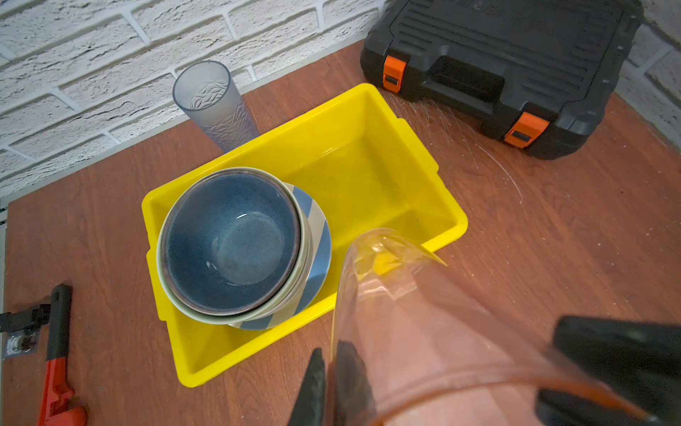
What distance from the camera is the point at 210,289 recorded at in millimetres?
263

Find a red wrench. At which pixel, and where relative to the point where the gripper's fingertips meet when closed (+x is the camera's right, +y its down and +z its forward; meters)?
(55, 369), offset (-0.415, 0.154, 0.259)

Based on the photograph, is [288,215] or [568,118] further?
[568,118]

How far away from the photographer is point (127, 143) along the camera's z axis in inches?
19.52

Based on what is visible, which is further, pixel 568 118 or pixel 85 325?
pixel 85 325

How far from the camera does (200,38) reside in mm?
430

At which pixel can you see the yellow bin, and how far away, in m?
(350,147), 0.435 m

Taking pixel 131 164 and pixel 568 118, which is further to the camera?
pixel 131 164

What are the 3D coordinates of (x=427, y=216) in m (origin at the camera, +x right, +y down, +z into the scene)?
(0.138, -0.006, 0.353)

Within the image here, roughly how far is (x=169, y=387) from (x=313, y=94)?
1.716ft

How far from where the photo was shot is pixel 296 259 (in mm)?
247

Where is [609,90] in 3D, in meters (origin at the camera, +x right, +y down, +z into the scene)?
(0.387, -0.172, 0.336)

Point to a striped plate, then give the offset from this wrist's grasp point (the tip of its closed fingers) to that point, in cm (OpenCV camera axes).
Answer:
(316, 265), offset (-2.1, -0.1, 19.1)

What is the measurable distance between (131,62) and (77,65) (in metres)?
0.074

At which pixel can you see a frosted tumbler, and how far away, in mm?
(217, 106), 330 mm

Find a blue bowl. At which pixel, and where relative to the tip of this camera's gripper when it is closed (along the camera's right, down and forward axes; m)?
[228, 239], offset (-0.132, -0.029, 0.205)

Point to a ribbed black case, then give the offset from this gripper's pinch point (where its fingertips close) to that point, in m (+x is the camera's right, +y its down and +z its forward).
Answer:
(497,66), offset (0.251, -0.272, 0.271)

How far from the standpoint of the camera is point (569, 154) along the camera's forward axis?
1.305ft

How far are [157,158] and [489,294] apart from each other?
24.82 inches

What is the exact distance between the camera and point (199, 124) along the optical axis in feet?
1.157

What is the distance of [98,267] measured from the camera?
16.32 inches

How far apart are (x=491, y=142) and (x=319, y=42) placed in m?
0.405

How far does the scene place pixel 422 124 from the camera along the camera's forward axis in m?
0.439
